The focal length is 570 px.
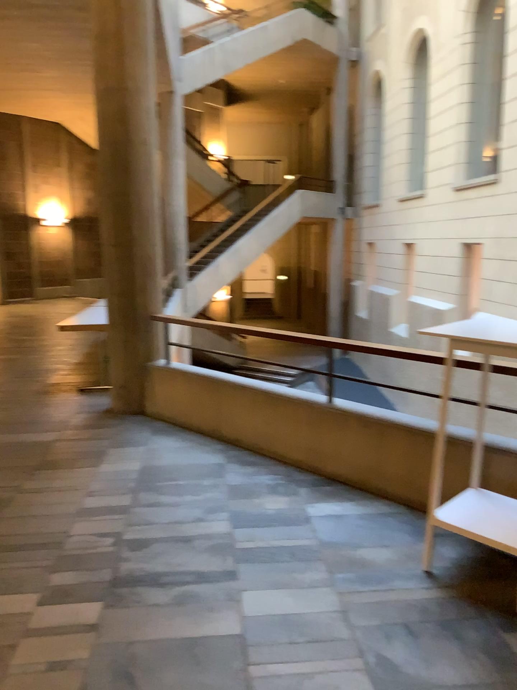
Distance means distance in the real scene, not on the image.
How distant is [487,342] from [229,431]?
244 cm

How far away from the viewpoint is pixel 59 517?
3277mm

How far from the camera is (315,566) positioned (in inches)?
110

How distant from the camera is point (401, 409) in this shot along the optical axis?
3521mm

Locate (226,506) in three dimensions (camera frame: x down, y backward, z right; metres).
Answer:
(1.01, -3.40, -0.19)

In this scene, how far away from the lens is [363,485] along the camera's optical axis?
3.65 meters

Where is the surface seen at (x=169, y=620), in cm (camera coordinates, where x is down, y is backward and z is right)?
(118, -239, -37)

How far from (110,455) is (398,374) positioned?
216 centimetres

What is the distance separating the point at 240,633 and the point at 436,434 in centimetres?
123

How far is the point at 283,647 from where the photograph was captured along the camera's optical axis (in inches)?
87.9

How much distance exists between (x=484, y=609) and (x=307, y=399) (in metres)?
1.73

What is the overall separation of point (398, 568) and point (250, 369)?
2168 millimetres

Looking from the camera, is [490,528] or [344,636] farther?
[490,528]

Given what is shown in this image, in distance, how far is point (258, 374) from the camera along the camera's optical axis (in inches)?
177

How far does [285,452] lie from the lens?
4.05 meters

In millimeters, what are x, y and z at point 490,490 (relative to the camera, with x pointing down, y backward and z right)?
(819, -3061, 1245)

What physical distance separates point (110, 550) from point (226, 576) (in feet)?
2.15

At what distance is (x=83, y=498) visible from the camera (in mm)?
3510

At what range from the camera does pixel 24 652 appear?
7.29 feet
